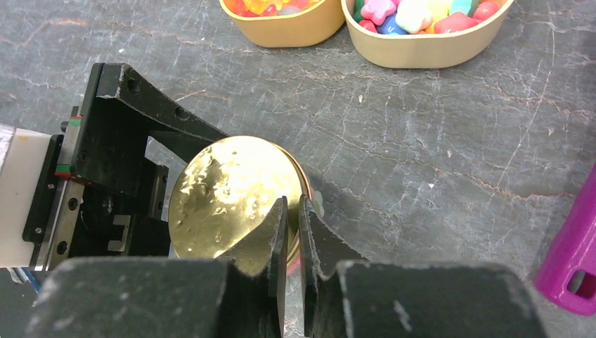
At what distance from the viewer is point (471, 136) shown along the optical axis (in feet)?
0.640

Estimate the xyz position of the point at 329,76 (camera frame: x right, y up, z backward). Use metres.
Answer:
(0.026, 0.073, -0.238)

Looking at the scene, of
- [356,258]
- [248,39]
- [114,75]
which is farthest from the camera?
[248,39]

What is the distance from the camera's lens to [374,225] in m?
0.202

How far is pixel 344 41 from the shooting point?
0.791ft

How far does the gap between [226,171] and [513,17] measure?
0.216 meters

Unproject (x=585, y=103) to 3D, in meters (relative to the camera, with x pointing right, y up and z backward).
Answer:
(0.173, 0.039, -0.180)

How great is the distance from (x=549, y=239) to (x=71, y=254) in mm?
252

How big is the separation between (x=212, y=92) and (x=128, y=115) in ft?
0.380

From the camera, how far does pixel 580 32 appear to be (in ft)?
0.624

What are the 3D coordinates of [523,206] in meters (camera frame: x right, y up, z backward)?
(0.134, -0.022, -0.178)

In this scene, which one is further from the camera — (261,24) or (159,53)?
(159,53)

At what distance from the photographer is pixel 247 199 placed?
0.159 metres

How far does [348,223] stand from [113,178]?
145mm

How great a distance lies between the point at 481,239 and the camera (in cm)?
18.0

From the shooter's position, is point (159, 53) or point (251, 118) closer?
point (251, 118)

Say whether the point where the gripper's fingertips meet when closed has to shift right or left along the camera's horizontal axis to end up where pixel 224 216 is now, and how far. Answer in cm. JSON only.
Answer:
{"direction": "left", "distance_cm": 3.7}

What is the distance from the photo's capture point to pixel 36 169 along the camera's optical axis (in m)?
0.133

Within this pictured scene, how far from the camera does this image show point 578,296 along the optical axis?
14.3 centimetres

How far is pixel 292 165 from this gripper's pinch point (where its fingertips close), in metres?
0.021

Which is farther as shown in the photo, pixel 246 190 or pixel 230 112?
pixel 230 112

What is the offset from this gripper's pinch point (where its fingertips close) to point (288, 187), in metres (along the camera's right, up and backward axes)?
(-0.002, 0.008, -0.005)

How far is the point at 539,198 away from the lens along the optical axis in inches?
6.93

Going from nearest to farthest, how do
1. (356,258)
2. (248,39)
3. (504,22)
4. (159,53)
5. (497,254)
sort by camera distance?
(356,258), (497,254), (504,22), (248,39), (159,53)

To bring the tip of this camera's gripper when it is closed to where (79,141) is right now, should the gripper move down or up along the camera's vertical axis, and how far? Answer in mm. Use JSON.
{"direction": "up", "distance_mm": 30}

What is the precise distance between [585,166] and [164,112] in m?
0.243

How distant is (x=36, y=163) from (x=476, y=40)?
0.236m
